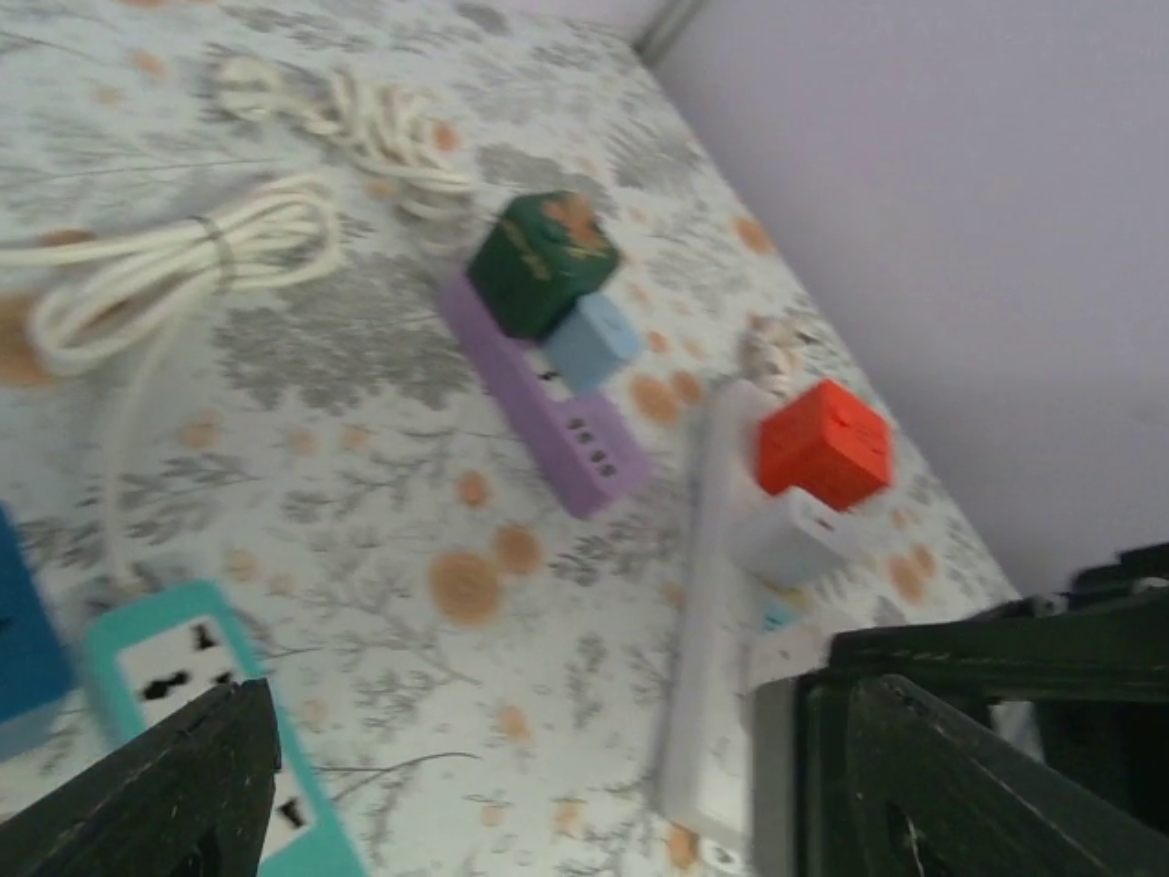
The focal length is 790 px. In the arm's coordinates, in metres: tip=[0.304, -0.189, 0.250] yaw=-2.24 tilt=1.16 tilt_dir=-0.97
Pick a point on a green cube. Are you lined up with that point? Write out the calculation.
Green cube: pixel (548, 256)
Where the gripper would land if lowered vertically: below the image
Gap right in the image ≈ 0.094 m
Gap up in the image ≈ 0.284 m
Image right, in the arm's axes = (cos(yaw), sin(yaw)) = (cos(-2.24), sin(-2.24)) = (-0.620, -0.784)
Image up, in the arm's axes = (-sin(yaw), cos(yaw)) = (0.784, -0.620)
Move = gap right × image right + gap up × image up = 0.094 × (-0.620, -0.784) + 0.284 × (0.784, -0.620) = (0.164, -0.250) m
Goal = tip + move = (0.304, -0.189) + (0.164, -0.250) = (0.468, -0.439) m
Length of the move = √(0.164² + (-0.250)²) = 0.299 m
Lined up (within 0.02 m)? 0.299 ≥ 0.02, so no
